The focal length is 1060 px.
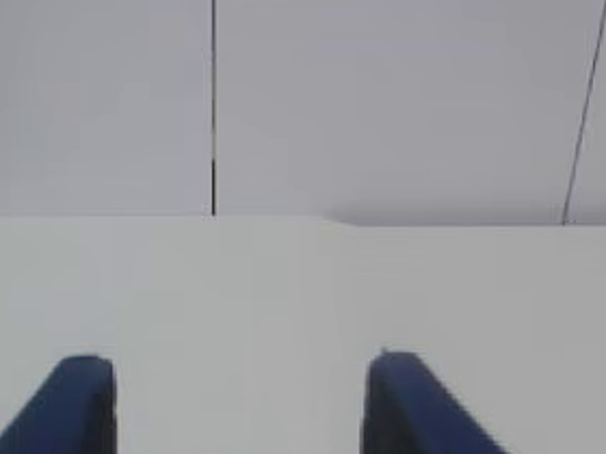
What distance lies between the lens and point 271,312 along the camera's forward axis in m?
1.083

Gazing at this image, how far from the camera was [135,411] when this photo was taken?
948 millimetres

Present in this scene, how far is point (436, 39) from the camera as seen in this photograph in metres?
1.118

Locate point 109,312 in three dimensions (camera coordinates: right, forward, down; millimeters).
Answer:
(-195, 1070, 86)

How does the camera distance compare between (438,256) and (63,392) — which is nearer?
(63,392)

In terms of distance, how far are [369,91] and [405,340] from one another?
27.3 cm

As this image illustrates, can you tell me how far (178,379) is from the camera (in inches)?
38.98

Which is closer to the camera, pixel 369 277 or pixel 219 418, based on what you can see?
pixel 219 418

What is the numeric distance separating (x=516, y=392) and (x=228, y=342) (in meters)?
0.270

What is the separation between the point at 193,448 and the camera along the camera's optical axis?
0.913 m

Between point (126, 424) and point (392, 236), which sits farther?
point (392, 236)

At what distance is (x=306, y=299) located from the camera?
3.619 ft

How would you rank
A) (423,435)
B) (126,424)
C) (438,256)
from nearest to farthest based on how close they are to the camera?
(423,435) < (126,424) < (438,256)

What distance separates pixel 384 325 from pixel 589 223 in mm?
334

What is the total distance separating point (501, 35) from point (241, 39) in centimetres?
27.2

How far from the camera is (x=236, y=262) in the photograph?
1.154 meters

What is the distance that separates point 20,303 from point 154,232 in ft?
0.613

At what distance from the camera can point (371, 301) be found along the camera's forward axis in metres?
1.105

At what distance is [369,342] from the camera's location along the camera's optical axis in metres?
1.050

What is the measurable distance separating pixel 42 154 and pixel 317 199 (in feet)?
1.034

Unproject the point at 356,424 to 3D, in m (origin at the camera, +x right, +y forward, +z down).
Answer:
(0.045, 0.950, 0.172)

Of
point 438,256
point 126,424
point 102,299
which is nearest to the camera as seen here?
point 126,424

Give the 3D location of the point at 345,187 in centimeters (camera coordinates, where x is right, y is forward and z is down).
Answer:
(4.8, 121.7, -4.6)
